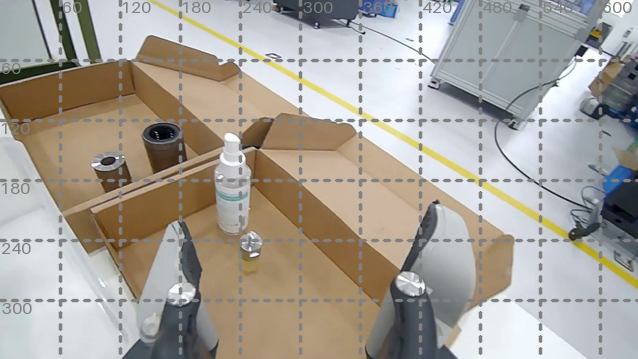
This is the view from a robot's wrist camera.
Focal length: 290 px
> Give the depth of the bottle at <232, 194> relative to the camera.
It's 32 cm away.
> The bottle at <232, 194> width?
Maybe 4 cm.
